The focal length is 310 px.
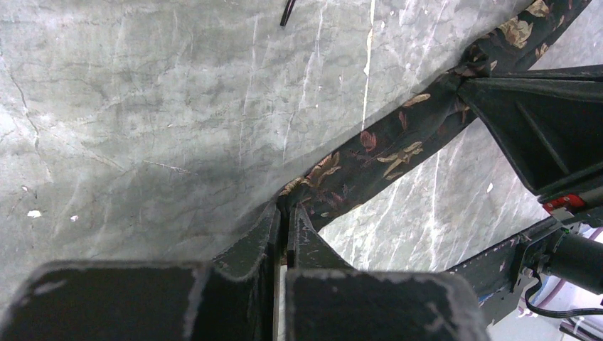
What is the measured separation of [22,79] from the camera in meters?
0.093

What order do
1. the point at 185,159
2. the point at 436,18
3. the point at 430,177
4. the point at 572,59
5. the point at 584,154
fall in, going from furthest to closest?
the point at 572,59, the point at 430,177, the point at 436,18, the point at 584,154, the point at 185,159

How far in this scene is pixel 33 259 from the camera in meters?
0.107

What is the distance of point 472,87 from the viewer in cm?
19.0

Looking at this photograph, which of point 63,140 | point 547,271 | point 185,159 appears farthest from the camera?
point 547,271

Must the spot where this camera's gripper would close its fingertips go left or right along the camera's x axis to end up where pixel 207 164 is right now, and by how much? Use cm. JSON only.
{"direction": "left", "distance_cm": 3.4}

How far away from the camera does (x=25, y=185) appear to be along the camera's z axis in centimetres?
10.0

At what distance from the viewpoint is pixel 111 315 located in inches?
1.20

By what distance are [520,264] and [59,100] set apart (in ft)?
1.481

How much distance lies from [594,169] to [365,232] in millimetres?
123

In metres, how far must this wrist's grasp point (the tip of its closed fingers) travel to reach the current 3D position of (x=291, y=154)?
0.027

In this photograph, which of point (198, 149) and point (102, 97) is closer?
point (102, 97)

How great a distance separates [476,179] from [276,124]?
0.681 ft

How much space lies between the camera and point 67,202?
0.108 m

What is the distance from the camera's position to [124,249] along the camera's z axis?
122mm

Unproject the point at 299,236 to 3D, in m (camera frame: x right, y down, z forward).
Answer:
(0.000, 0.020, 0.098)

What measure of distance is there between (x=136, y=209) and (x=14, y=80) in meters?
0.056

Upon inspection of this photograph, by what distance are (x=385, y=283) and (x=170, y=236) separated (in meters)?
0.119

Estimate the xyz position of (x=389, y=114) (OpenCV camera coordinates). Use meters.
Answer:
(0.053, -0.035, 0.184)

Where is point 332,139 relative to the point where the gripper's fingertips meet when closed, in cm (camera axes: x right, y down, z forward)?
(2.3, -3.5, 1.7)

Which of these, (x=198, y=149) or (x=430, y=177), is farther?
(x=430, y=177)

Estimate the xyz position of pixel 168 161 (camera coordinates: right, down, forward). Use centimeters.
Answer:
(-5.3, -0.4, 12.3)

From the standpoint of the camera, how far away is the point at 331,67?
6.02 inches

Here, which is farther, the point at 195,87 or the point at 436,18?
the point at 436,18

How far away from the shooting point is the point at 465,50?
0.209 meters

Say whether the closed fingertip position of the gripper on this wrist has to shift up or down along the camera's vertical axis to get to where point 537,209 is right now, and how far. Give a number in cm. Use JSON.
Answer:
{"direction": "down", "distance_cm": 2.9}

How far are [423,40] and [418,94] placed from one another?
3.2 cm
